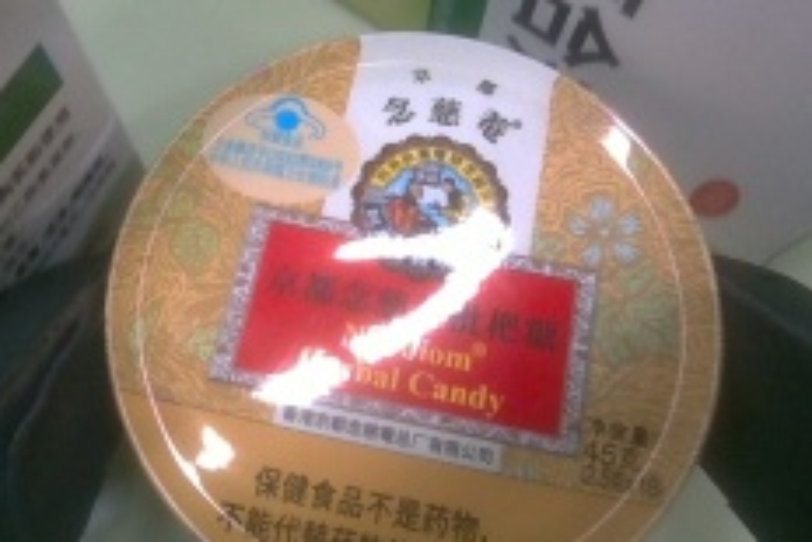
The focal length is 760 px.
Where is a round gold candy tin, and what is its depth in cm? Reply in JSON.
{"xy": [414, 340], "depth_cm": 7.4}
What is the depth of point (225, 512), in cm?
7.1
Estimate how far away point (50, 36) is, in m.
0.073
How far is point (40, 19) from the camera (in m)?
0.070
